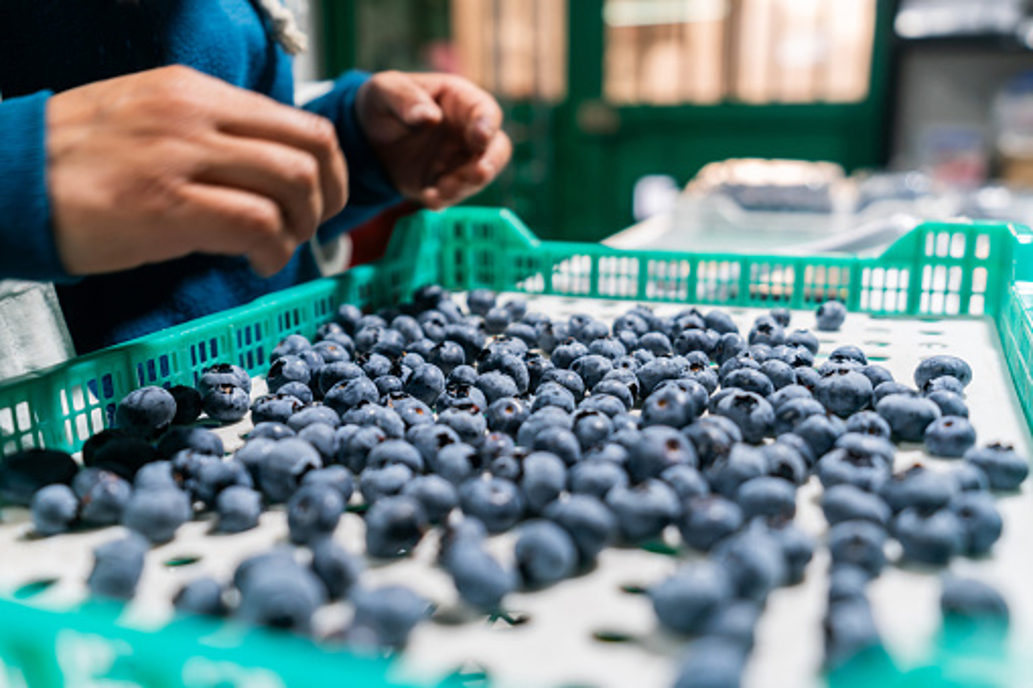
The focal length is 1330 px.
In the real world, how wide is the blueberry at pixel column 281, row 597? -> Around 0.6 inches, I'd say.
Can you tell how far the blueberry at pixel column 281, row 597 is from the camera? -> Close to 9.8 inches.
